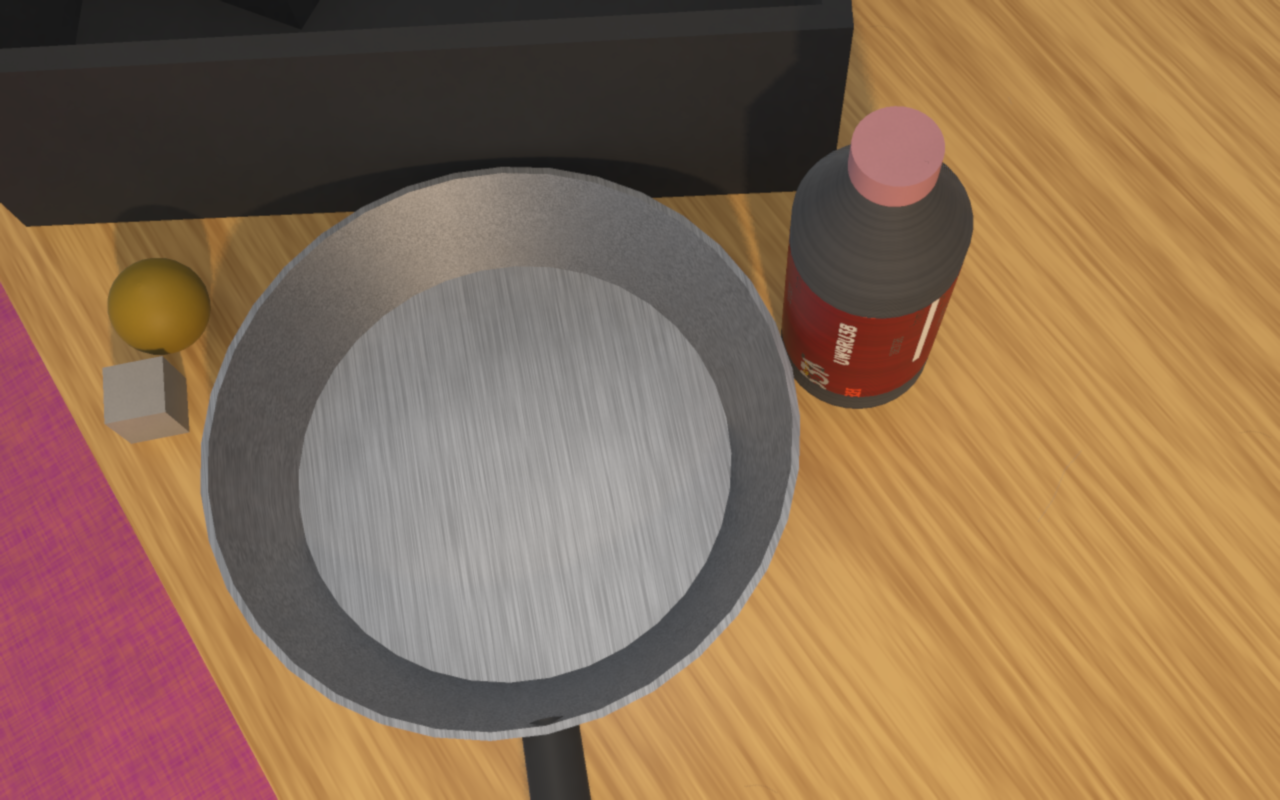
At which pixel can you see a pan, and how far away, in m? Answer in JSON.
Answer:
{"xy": [501, 458], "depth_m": 0.553}

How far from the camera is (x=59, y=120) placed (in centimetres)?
53.0

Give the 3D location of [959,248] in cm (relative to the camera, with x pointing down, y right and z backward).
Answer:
(-5.3, 11.2, -45.1)

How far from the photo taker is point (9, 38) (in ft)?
1.918

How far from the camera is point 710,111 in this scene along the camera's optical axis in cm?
53.1

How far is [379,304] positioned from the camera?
57.7 centimetres

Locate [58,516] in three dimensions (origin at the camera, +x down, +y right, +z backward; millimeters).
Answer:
(127, -635, -1411)

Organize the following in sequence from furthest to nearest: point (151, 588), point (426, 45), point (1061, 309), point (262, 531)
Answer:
point (151, 588) > point (1061, 309) > point (262, 531) > point (426, 45)

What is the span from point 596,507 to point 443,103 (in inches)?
6.97

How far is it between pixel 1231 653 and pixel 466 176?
0.367m

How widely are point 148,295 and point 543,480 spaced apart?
0.608ft

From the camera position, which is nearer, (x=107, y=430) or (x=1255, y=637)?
(x=1255, y=637)

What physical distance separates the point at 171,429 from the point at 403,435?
102 mm

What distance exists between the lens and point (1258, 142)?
58.6 cm

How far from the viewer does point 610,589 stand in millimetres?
529

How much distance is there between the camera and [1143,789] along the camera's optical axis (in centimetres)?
49.3

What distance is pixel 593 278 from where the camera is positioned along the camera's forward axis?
0.580m

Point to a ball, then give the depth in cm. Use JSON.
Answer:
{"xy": [158, 306], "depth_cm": 55.0}

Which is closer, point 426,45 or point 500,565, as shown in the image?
point 426,45
